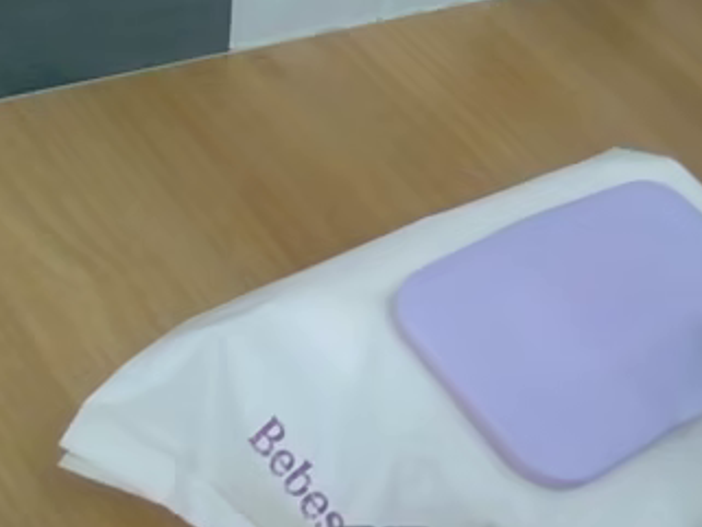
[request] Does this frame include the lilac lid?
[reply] yes
